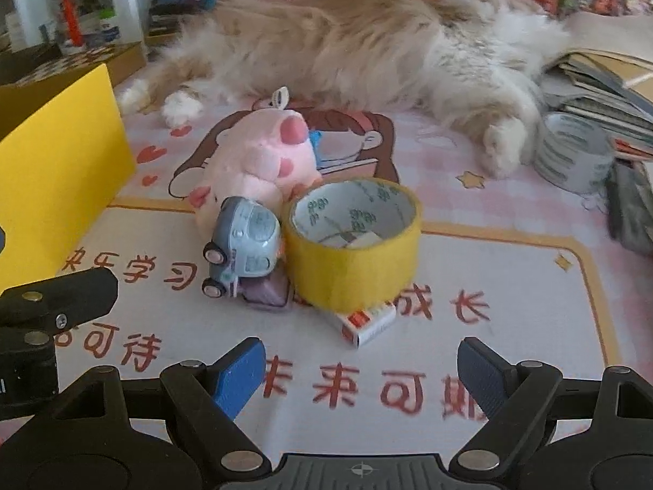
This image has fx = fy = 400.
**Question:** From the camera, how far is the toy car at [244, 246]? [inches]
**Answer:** ~8.0 in

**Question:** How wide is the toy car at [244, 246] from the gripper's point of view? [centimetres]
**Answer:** ~3.8 cm

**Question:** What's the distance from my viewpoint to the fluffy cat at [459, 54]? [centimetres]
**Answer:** ~37.4 cm

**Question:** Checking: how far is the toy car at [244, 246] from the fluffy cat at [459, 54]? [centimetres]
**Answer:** ~31.0 cm

